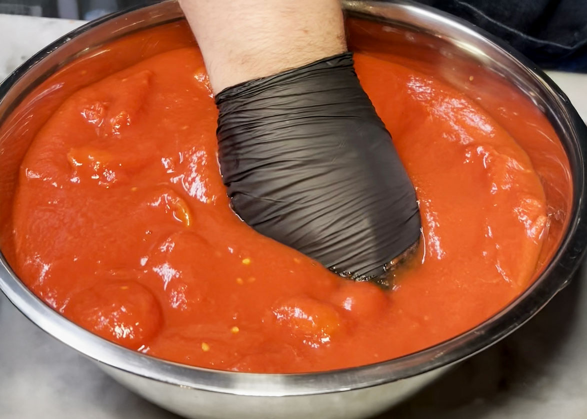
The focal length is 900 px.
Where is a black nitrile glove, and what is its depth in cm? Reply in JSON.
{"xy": [316, 167], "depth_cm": 49.1}
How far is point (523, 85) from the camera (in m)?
0.534
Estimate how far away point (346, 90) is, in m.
0.517
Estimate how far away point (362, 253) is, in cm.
49.0
